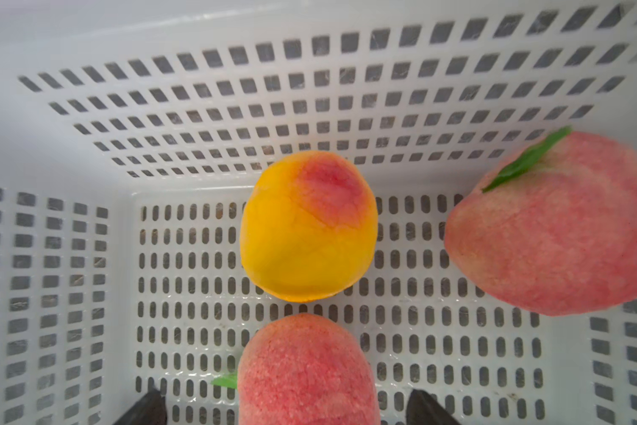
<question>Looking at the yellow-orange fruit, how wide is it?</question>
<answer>about 6.1 centimeters</answer>
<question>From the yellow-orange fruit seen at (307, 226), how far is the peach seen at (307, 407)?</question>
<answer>about 6.8 centimeters</answer>
